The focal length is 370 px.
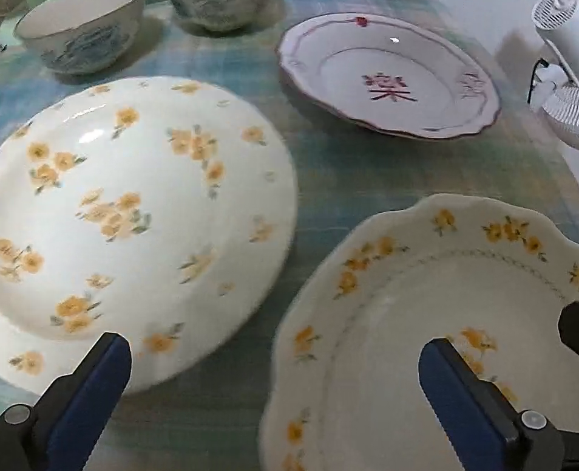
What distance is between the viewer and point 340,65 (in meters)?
0.286

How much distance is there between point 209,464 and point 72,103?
231mm

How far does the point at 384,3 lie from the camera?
39.2 centimetres

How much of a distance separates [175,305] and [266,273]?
0.131 feet

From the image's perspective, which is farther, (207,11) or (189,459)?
(207,11)

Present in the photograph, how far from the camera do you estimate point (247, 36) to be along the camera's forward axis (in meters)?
0.319

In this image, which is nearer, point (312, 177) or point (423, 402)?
point (423, 402)

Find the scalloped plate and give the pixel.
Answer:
(377,385)

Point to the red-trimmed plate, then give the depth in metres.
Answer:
(390, 85), 0.278 metres

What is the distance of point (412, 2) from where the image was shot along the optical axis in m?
0.406

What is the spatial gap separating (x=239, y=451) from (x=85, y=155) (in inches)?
7.75

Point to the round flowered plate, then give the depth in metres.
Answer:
(124, 228), 0.192 metres

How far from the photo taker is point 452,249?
0.181 metres

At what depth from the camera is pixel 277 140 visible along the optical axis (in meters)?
0.195

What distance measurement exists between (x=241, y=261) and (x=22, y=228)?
141mm

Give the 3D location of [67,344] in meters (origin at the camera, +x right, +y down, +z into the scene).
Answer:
(-0.091, 0.046, 0.131)

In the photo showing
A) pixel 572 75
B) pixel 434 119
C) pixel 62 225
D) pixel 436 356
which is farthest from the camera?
pixel 572 75

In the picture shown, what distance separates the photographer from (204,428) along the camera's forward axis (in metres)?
0.147

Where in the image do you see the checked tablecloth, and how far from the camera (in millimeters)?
[177,464], 136 millimeters

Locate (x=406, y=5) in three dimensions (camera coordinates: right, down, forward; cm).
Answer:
(15.4, -29.3, 39.6)

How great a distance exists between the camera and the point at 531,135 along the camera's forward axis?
27.1 cm
